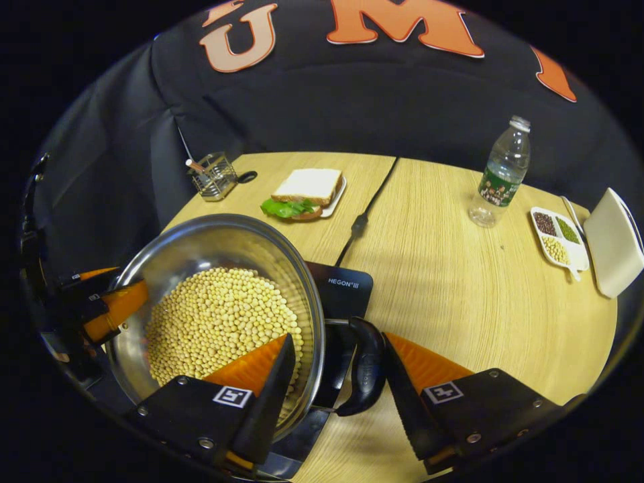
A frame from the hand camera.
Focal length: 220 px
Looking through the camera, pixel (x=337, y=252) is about 34.5 centimeters away.
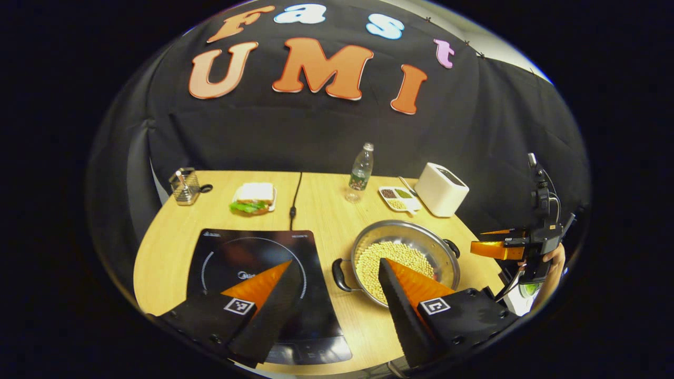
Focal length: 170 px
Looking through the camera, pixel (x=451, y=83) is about 50.3 centimeters away.
